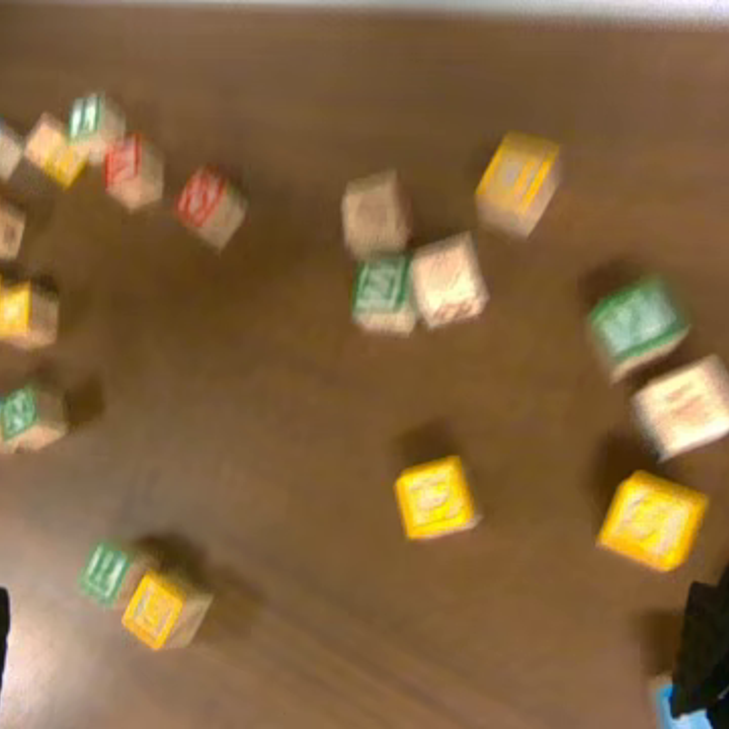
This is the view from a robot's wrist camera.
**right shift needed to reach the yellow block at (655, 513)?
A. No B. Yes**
B. Yes

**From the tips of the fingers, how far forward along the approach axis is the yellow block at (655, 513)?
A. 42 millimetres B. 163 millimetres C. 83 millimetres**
B. 163 millimetres

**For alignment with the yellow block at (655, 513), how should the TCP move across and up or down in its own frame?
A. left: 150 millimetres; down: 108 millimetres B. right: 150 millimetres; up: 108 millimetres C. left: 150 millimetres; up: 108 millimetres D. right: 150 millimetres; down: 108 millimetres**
D. right: 150 millimetres; down: 108 millimetres

